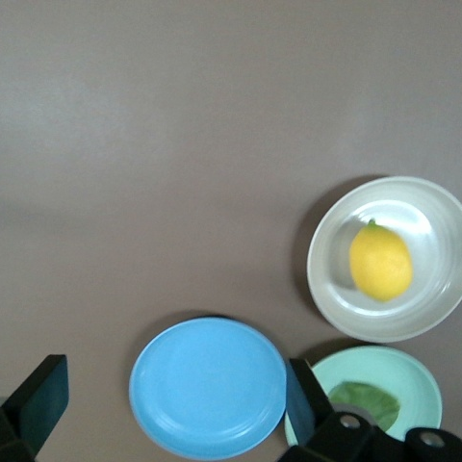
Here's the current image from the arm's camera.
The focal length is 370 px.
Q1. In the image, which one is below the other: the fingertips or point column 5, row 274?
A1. The fingertips.

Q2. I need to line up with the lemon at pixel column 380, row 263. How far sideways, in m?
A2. Right 0.202 metres.

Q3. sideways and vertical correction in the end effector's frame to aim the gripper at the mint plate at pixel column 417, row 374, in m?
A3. Right 0.282 metres and down 0.140 metres.

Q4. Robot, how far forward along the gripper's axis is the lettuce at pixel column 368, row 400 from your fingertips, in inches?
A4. 11.9 inches.

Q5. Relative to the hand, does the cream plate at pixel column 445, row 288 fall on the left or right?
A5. Right.

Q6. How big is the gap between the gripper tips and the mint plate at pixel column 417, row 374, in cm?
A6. 43.0 centimetres.

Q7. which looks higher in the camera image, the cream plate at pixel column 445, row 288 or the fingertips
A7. The cream plate at pixel column 445, row 288.

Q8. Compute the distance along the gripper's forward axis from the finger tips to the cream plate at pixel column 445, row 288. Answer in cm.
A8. 28.1 centimetres.

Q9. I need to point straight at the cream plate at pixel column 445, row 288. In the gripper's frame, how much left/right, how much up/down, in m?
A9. Right 0.304 metres and down 0.026 metres.

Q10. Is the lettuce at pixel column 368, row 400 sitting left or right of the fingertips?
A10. Right.

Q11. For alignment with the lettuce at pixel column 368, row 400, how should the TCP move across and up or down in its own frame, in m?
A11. Right 0.227 metres and down 0.180 metres.

